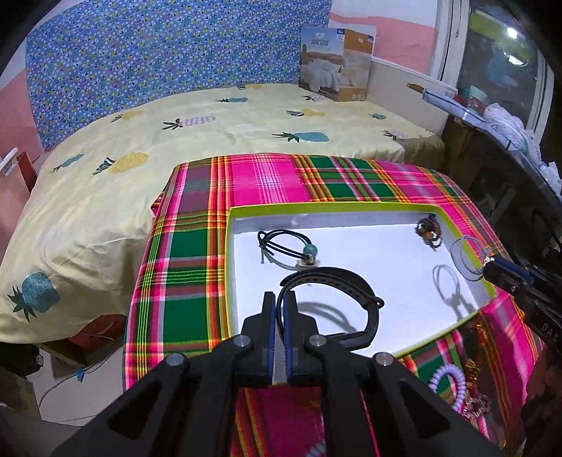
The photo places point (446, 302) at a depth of 6.9 inches.
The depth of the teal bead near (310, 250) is 7.7 inches.
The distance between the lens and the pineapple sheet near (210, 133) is 22.8 inches.
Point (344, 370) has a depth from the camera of 2.4 inches.
